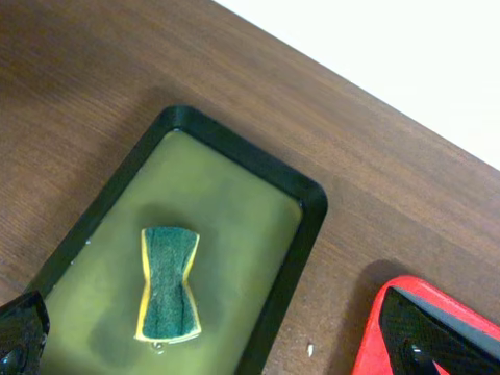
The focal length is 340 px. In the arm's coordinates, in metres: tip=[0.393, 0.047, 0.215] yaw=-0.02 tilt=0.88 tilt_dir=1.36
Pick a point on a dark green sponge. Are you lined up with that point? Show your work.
Dark green sponge: pixel (168, 323)
Where the gripper would land if lowered straight down: (159, 321)
Gap right in the image ≈ 0.007 m
Gap up in the image ≈ -0.001 m
Image right, in the arm's axes = (cos(yaw), sin(yaw)) = (cos(-0.02), sin(-0.02)) = (1.000, -0.020)
Image up, in the arm's axes = (-sin(yaw), cos(yaw)) = (0.020, 1.000)
Move = gap right × image right + gap up × image up = 0.007 × (1.000, -0.020) + (-0.001) × (0.020, 1.000) = (0.007, -0.001) m
Goal = tip + move = (0.393, 0.047) + (0.007, -0.001) = (0.400, 0.046) m
Length of the move = √(0.007² + (-0.001)²) = 0.007 m
Lined up (within 0.02 m)? 0.007 < 0.02, so yes
